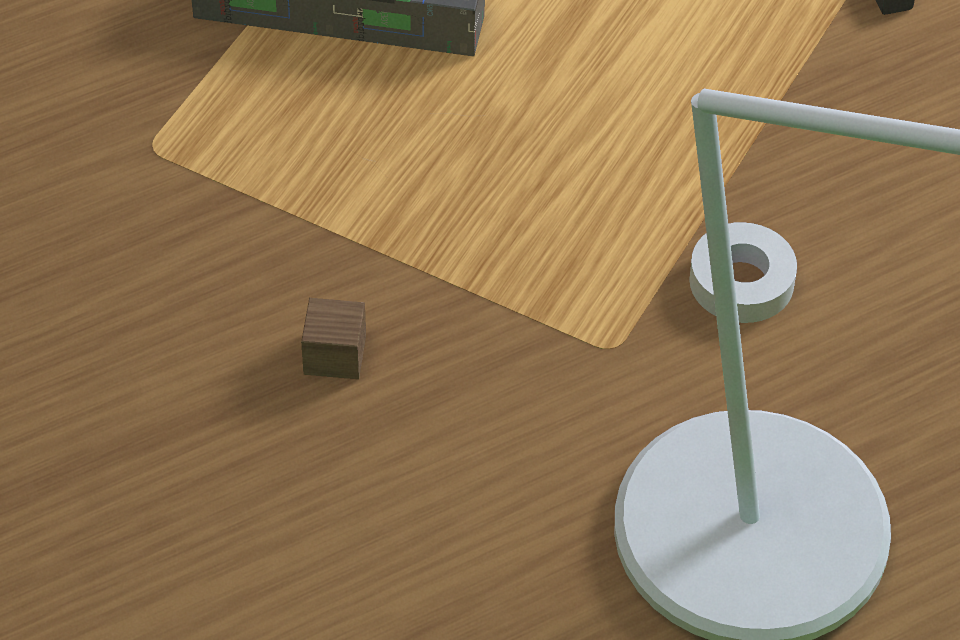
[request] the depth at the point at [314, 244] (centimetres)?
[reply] 175 centimetres
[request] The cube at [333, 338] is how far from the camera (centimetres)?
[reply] 166 centimetres
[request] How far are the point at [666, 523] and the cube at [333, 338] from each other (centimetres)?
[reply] 24 centimetres
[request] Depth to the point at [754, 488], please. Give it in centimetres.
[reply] 157 centimetres
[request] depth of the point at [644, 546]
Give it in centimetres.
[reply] 158 centimetres
